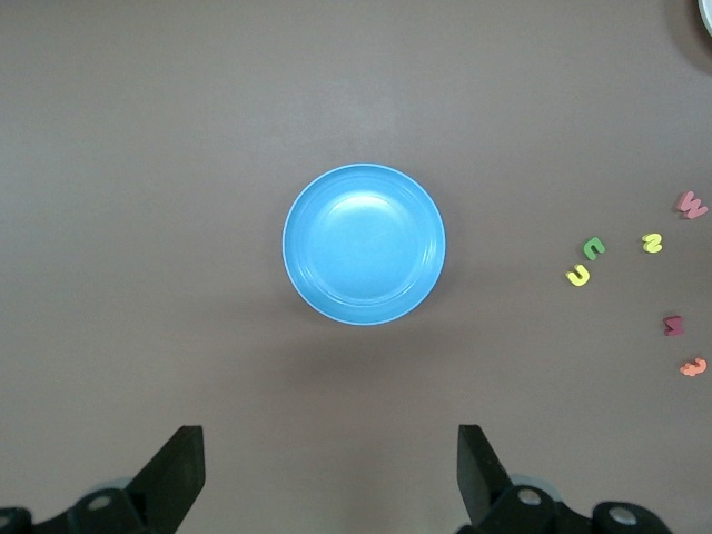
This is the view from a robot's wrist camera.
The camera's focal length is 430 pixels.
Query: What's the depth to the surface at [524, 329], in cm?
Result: About 57.0 cm
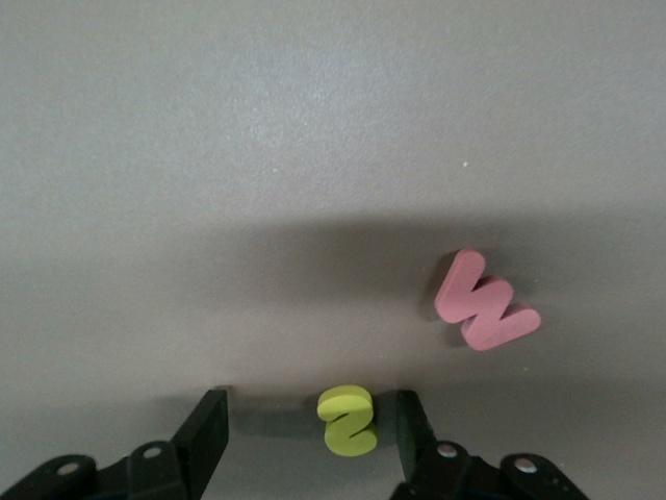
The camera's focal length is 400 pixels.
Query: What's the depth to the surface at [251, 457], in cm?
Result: About 15.9 cm
